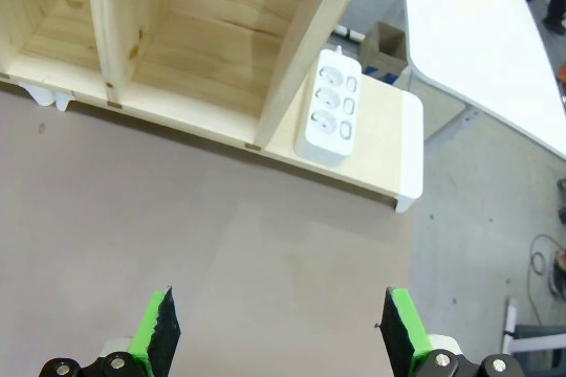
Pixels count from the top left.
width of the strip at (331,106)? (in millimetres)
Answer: 67 millimetres
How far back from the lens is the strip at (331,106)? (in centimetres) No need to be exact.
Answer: 51 centimetres
